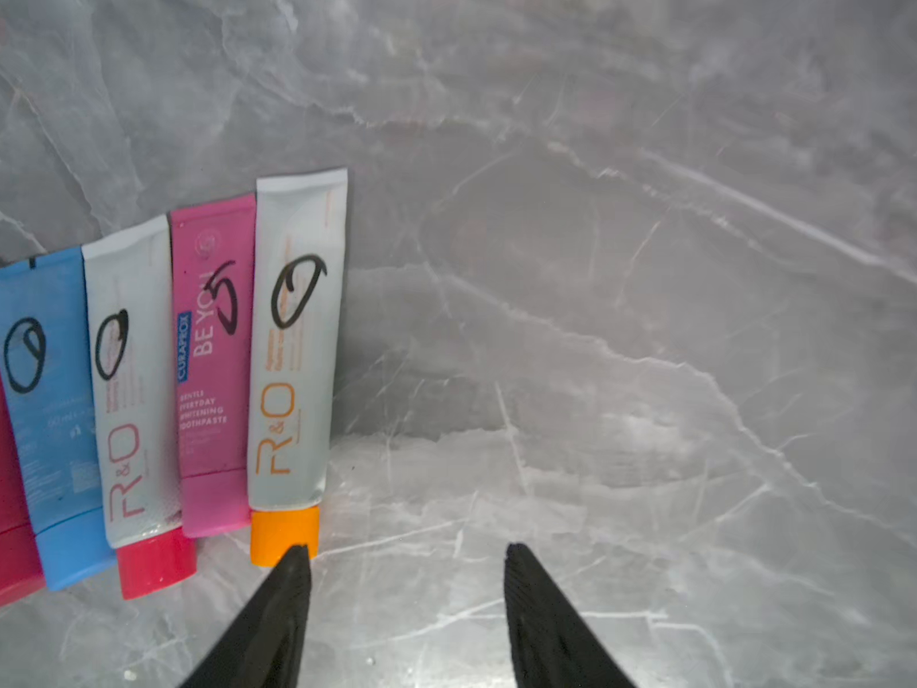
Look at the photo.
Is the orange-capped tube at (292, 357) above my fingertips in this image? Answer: yes
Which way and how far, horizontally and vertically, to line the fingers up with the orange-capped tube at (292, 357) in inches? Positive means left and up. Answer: [+2.1, +0.3]
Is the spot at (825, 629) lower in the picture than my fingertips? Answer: yes
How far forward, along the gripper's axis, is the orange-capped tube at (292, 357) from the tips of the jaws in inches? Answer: 3.4
